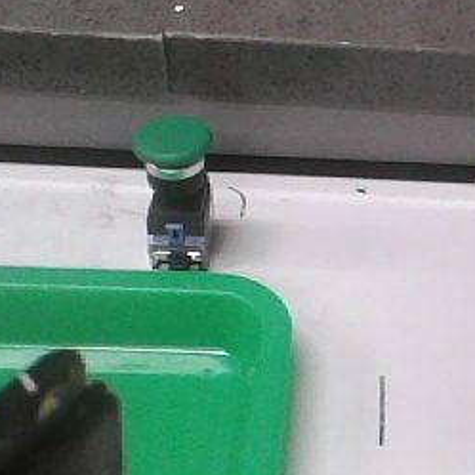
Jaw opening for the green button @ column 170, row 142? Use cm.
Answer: 3.6 cm
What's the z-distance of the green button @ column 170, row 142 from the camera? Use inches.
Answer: 18.0 in
